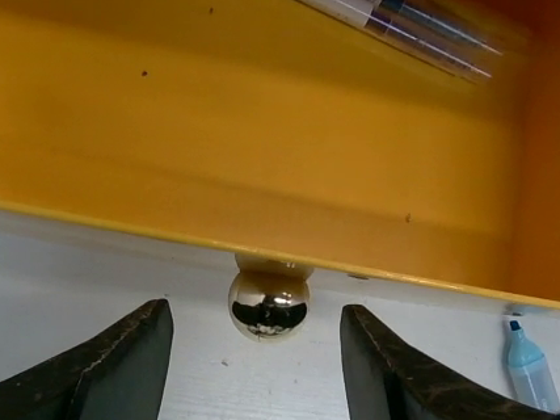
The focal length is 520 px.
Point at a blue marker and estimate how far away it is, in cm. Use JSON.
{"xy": [527, 366], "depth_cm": 30.4}
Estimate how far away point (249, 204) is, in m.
0.183
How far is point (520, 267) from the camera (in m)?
0.198
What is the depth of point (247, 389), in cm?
27.8
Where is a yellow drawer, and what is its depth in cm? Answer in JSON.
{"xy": [108, 82], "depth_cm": 17.4}
